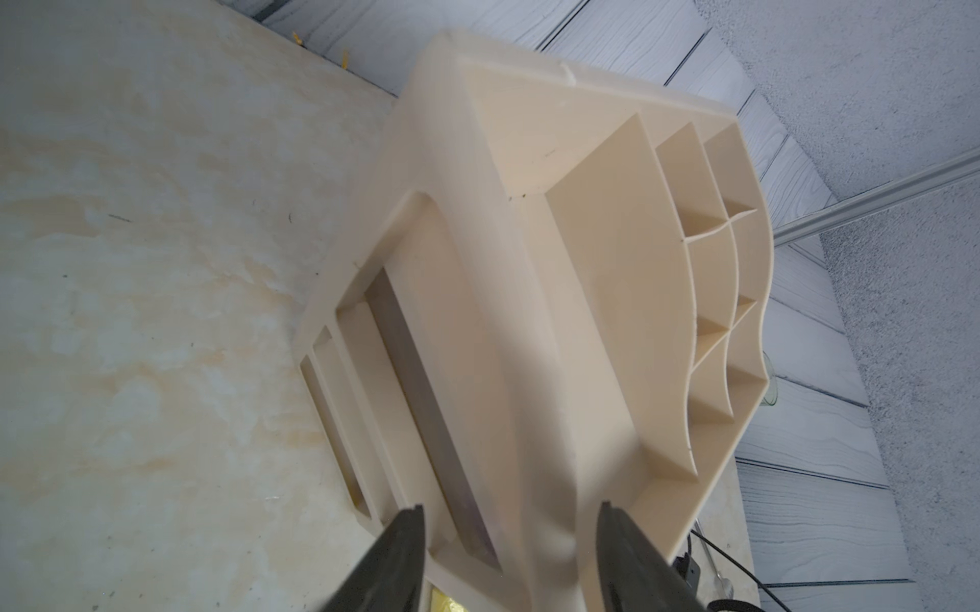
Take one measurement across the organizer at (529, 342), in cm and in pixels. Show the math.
Actual size ≈ 21.7 cm
Opposite edges: (335, 242), (746, 425)
Size in the image = √((746 - 335)² + (425 - 242)²) = 450 px
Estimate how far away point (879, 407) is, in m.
0.595
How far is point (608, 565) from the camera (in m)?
0.082
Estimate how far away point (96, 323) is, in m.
0.227
